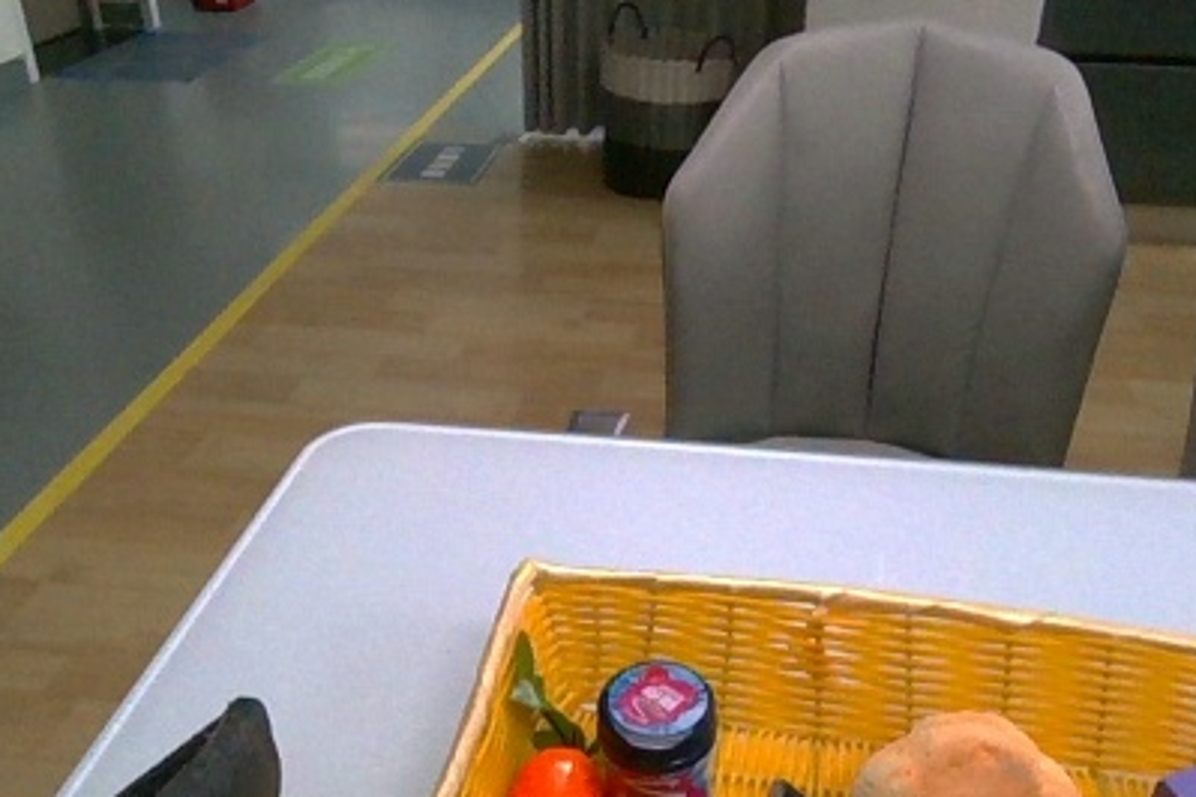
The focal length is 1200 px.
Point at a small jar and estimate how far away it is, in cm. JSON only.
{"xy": [654, 708], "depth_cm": 45.9}
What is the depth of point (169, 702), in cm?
61.3
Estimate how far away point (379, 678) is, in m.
0.629
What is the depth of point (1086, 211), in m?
0.978
